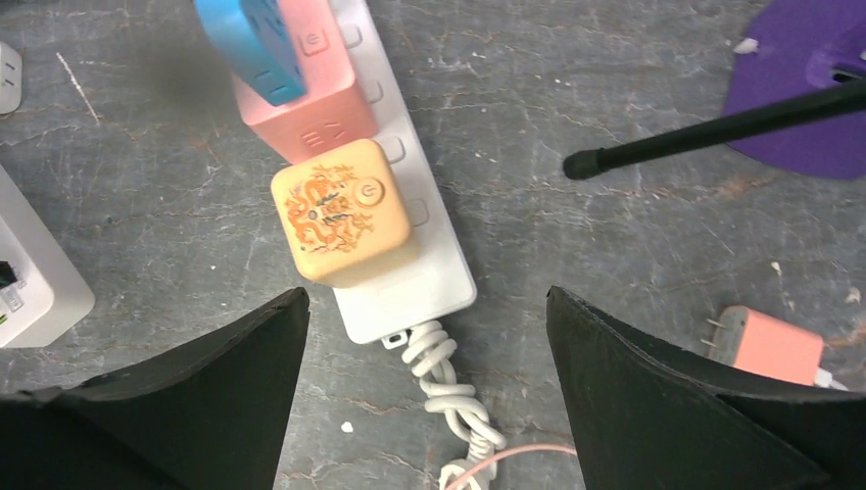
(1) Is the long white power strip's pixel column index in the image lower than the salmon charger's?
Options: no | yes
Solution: yes
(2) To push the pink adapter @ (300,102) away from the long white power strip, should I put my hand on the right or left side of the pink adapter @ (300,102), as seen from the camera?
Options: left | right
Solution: right
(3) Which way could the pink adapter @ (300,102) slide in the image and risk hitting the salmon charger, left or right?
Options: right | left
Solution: right
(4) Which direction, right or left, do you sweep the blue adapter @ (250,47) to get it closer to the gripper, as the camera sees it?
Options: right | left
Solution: right
